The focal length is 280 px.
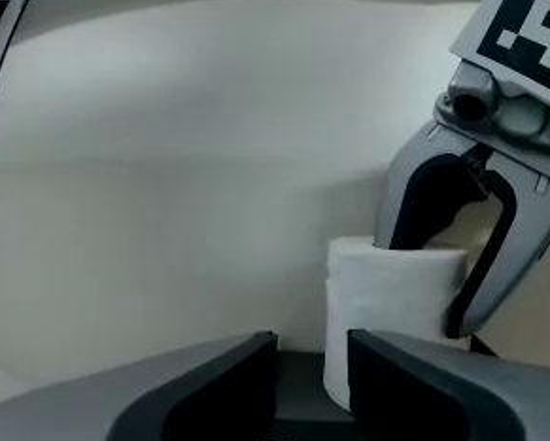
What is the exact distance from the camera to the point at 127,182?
0.895 ft

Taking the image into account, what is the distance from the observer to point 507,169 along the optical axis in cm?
12.1

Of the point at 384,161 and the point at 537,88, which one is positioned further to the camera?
the point at 384,161

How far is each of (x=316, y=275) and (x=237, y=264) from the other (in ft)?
0.23

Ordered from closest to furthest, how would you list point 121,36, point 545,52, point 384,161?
point 545,52 < point 384,161 < point 121,36

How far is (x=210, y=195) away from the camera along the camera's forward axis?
0.26 meters

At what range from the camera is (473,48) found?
0.388ft

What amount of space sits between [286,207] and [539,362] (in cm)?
29.8

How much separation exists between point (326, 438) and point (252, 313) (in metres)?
0.13

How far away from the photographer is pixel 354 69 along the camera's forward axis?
24.1 centimetres

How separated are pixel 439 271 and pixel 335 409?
0.10 meters

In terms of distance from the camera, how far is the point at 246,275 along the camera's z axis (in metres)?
0.25

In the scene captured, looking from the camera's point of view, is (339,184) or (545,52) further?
(339,184)

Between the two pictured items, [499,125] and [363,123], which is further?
[363,123]

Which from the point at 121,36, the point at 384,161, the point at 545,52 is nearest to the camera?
the point at 545,52

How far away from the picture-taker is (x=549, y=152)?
0.10 m

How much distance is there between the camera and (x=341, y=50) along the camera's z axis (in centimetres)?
24.4

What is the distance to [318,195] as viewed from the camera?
24.1 centimetres

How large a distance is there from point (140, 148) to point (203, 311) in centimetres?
16.9

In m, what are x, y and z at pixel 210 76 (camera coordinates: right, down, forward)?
(-0.067, -0.142, 0.264)

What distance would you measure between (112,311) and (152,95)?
0.732ft

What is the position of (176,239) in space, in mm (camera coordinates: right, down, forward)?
(-91, 18, 261)

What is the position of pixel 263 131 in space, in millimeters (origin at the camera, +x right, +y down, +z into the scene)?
(-11, -81, 252)
